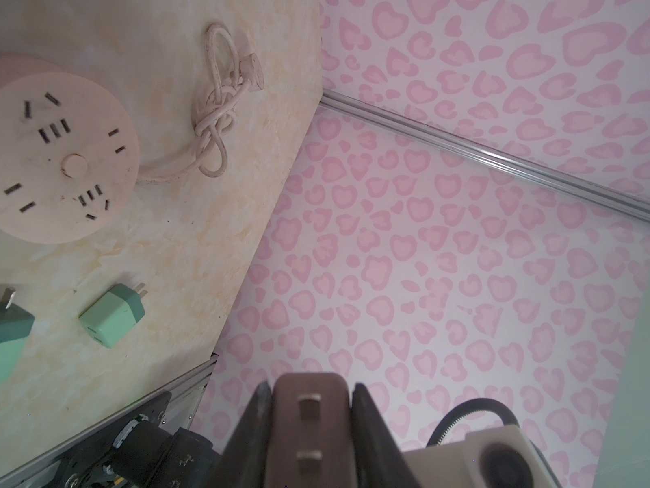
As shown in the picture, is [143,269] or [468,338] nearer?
[143,269]

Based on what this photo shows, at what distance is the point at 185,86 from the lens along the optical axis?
0.263 meters

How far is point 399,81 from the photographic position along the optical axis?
64.6 centimetres

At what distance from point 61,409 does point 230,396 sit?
46.1cm

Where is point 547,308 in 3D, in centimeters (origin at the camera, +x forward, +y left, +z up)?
(70.5, -55.0, -14.9)

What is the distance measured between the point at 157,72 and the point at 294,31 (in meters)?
0.298

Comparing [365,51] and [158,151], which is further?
[365,51]

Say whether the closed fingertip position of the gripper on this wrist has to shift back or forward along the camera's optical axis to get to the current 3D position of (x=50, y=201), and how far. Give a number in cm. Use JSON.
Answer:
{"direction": "forward", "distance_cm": 6.2}

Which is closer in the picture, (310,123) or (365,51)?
(365,51)

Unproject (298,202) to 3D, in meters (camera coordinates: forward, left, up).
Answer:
(0.743, 0.075, 0.107)

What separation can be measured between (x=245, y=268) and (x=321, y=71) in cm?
47.8

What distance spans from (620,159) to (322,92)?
2.245 ft

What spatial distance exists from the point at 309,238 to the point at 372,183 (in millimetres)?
222

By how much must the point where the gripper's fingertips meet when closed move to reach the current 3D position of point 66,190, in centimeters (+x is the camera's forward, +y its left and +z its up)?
(6.9, 15.9, 8.2)

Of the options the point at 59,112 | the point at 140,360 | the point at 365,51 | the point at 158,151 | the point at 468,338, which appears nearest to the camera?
the point at 59,112

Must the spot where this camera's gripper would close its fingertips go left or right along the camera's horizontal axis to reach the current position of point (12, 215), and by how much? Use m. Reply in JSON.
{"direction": "left", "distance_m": 0.168}

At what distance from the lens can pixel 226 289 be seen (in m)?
0.570

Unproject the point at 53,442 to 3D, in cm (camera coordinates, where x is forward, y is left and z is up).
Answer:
(26.2, 27.6, -18.8)

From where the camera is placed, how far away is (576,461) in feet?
2.155

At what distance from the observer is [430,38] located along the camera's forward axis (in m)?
0.529

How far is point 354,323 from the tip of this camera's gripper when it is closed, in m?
0.625

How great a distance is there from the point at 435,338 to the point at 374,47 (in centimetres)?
64.6

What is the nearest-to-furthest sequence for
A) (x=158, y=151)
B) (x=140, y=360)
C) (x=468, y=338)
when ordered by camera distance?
1. (x=158, y=151)
2. (x=140, y=360)
3. (x=468, y=338)

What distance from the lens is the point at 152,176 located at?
0.865ft

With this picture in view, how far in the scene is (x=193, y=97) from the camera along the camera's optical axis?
281 millimetres

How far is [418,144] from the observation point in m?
0.765

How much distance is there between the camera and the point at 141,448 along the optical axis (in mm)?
342
